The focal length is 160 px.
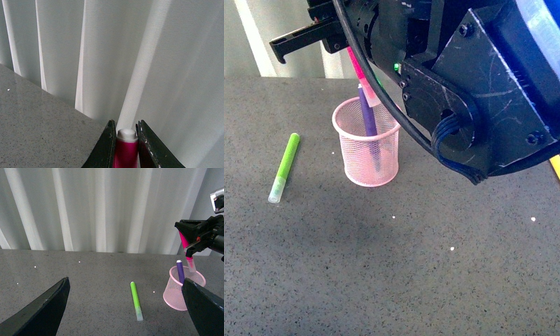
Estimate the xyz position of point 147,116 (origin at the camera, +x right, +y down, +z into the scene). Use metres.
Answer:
(0.078, 0.071, 0.343)

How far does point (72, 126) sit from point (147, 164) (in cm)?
35.2

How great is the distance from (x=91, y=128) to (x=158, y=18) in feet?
0.949

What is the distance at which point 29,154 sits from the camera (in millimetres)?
308

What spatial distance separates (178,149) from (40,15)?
45.3 cm

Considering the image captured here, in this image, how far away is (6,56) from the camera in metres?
0.589

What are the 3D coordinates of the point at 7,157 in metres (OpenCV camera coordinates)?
(-0.203, 0.143, 0.295)

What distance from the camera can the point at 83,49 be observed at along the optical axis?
0.350 metres

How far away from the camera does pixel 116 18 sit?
1.032 ft

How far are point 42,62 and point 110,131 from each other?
1.386 ft

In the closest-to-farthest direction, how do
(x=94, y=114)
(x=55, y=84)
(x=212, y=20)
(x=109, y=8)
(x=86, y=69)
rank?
1. (x=212, y=20)
2. (x=109, y=8)
3. (x=86, y=69)
4. (x=94, y=114)
5. (x=55, y=84)

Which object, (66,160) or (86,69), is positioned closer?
(66,160)

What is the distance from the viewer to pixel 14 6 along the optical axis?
0.442 metres

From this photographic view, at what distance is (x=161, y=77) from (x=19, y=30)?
0.438m

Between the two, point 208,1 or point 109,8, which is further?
point 109,8

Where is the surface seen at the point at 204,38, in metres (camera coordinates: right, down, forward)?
(0.155, -0.077, 0.271)

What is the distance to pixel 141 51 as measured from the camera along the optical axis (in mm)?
279

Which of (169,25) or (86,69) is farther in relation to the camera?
(86,69)

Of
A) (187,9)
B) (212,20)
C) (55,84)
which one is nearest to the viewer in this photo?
(187,9)

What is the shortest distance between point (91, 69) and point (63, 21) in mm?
138

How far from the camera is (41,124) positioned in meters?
0.381

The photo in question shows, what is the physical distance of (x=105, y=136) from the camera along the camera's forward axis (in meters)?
0.080

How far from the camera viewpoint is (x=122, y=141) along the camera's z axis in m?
0.086
